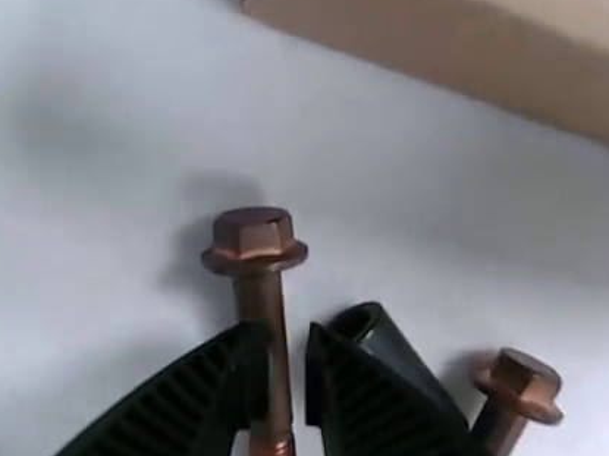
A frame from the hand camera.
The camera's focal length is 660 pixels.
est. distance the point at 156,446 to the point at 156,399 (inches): 0.5
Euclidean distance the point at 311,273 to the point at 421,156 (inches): 1.4
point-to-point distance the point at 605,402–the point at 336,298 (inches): 2.9
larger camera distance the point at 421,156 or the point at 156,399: point at 421,156
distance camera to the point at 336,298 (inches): 5.8
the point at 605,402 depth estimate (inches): 6.3
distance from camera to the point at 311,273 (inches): 5.7
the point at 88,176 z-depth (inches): 5.3
